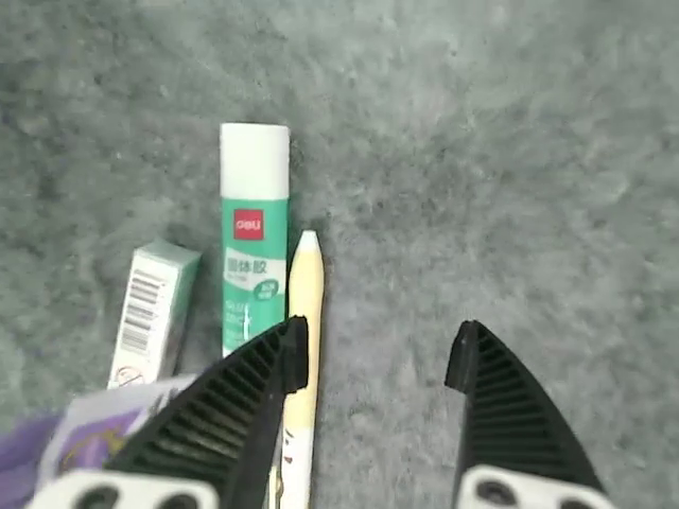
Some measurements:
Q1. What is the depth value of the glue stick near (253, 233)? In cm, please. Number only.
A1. 14

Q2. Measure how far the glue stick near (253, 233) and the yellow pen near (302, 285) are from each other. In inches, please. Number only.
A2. 1

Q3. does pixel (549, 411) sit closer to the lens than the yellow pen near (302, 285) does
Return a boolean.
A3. True

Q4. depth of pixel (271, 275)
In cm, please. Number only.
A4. 15

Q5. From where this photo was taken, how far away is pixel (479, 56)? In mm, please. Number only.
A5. 145

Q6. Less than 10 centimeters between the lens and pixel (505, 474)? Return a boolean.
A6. True

